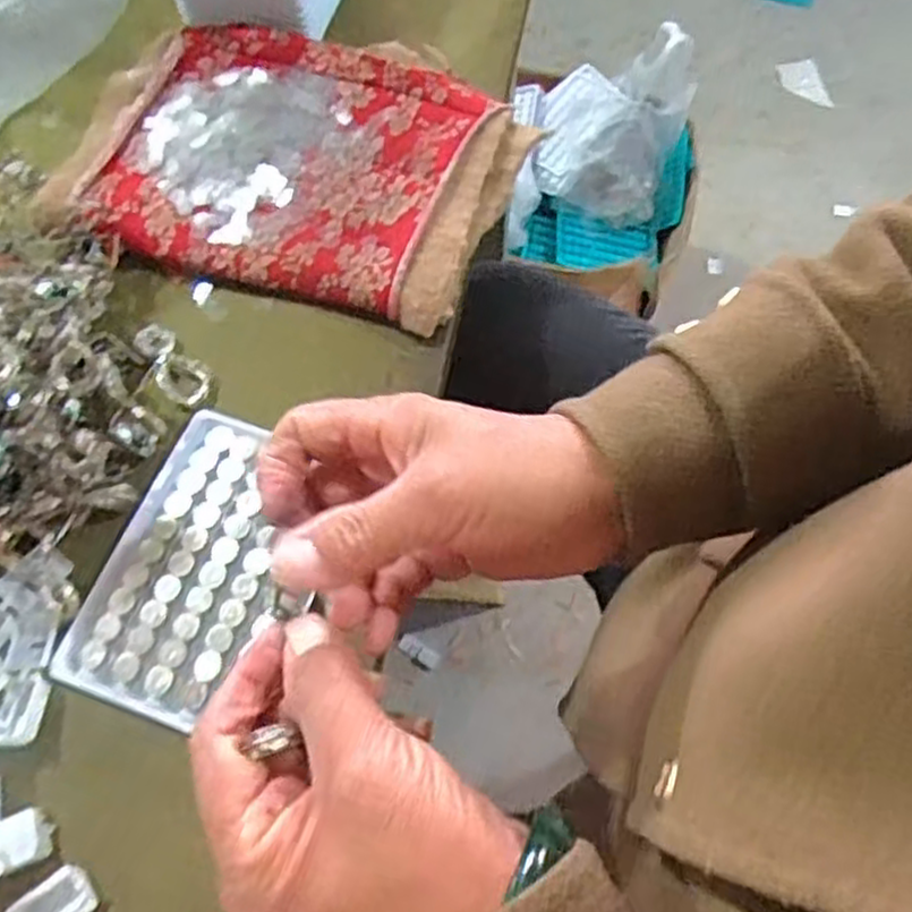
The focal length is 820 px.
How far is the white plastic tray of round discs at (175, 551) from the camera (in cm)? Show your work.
Endpoints: (268, 432), (114, 705)
Actual span ≈ 14.1 cm
Span in the image = sqrt((268 - 114)^2 + (705 - 432)^2) = 313 px
Depth = focal length * actual span / span in the image = 820 * 14.1 / 313 = 36.9 cm
